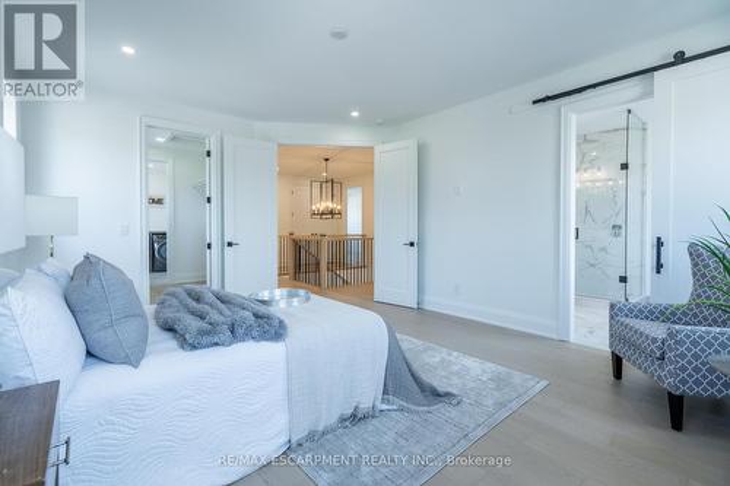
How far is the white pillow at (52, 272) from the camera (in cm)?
173.5
